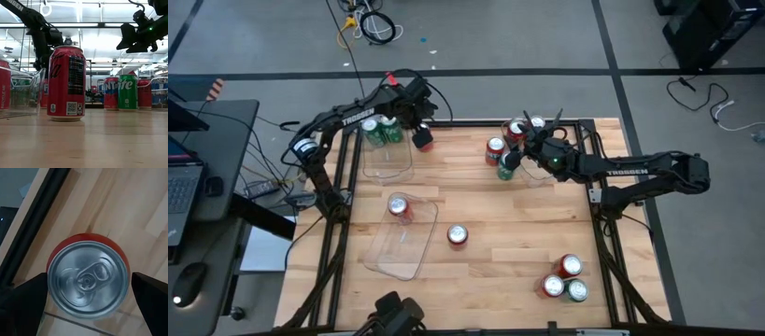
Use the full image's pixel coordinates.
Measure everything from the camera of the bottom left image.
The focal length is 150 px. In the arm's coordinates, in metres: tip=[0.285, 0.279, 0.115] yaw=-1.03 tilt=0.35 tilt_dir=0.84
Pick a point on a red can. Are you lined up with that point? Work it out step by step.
Red can: pixel (87, 276)
Spot straight below the gripper: (88, 279)
Error right in the image ≈ -0.002 m
Error up in the image ≈ 0.003 m
Image right, in the arm's axes = (cos(yaw), sin(yaw)) = (cos(-1.03), sin(-1.03)) = (0.515, -0.857)
Image up, in the arm's axes = (-sin(yaw), cos(yaw)) = (0.857, 0.515)
Move = error right · image right + error up · image up = -0.002 · (0.515, -0.857) + 0.003 · (0.857, 0.515) = (0.002, 0.003) m
Goal = tip + move = (0.285, 0.279) + (0.002, 0.003) = (0.287, 0.282) m
Distance to move = √(0.002² + 0.003²) = 0.004 m
Lined up (within 0.02 m)? 0.004 < 0.02, so yes
